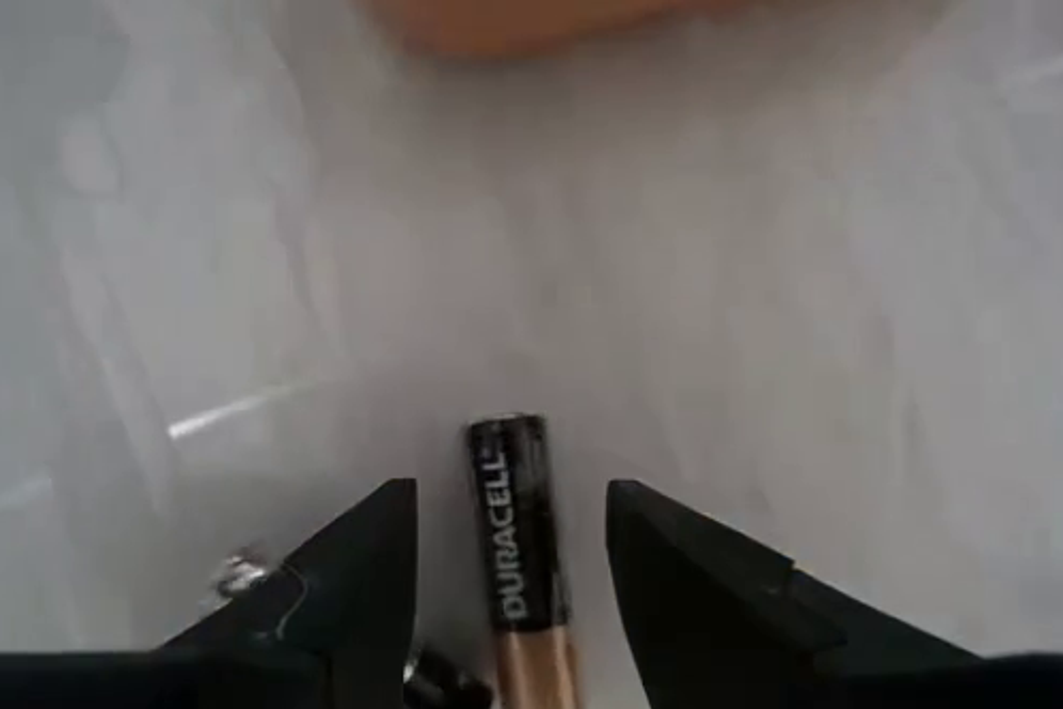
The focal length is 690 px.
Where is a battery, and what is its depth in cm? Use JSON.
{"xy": [506, 438], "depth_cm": 11.1}
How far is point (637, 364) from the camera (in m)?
0.121
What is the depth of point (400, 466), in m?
0.120
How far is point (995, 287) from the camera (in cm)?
12.2
